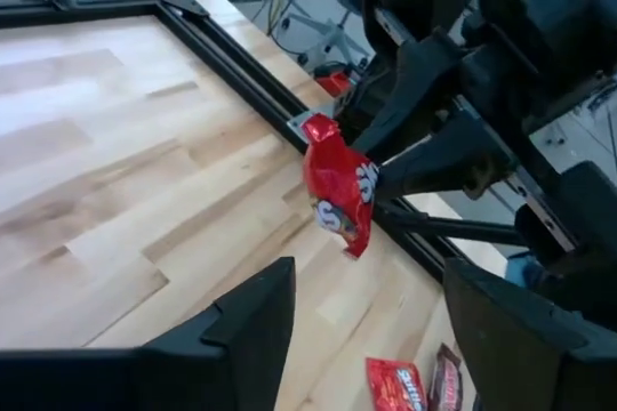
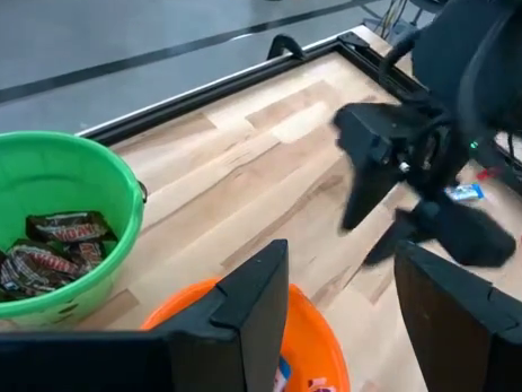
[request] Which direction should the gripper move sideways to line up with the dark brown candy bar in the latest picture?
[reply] Left
